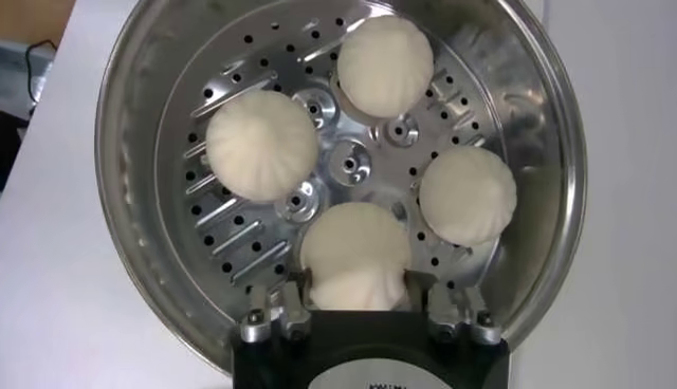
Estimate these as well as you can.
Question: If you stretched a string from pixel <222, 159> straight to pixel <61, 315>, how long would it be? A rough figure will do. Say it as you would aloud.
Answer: Twenty-eight centimetres

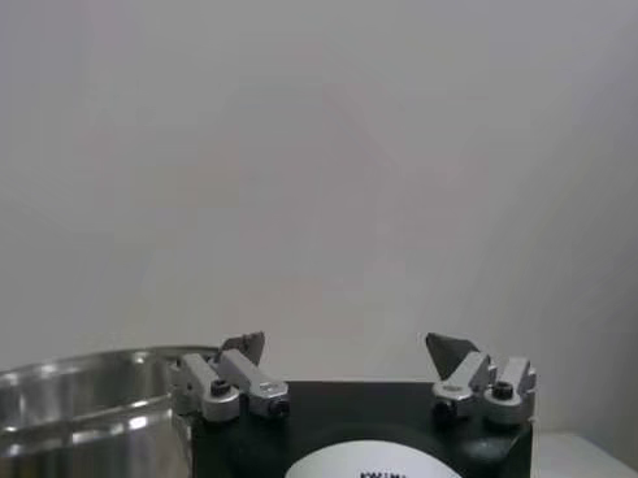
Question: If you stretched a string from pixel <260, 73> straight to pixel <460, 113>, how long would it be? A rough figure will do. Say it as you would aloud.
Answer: Thirty-four centimetres

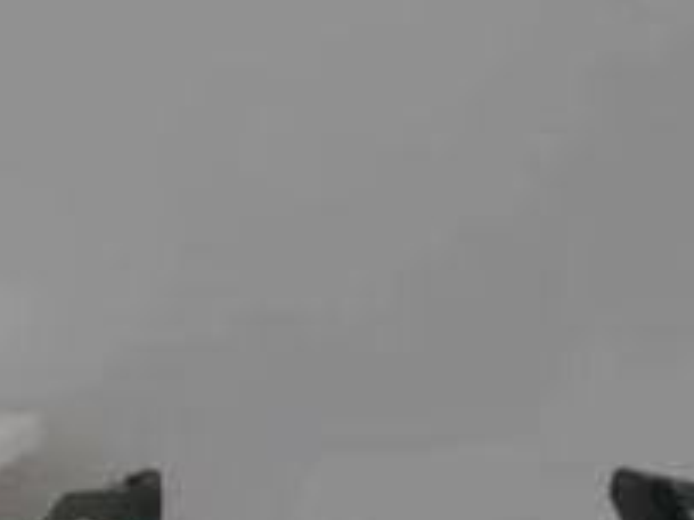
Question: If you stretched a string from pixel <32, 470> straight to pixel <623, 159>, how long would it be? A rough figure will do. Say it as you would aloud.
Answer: Forty-five centimetres

